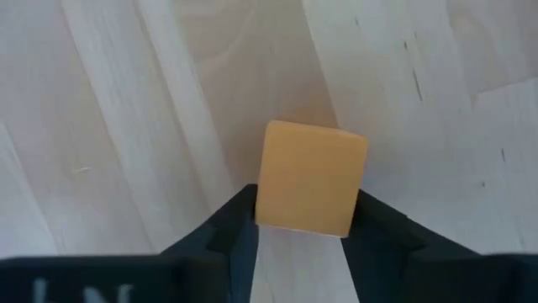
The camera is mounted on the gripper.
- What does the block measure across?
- Probably around 0.029 metres.
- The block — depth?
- 0.077 metres from the camera.
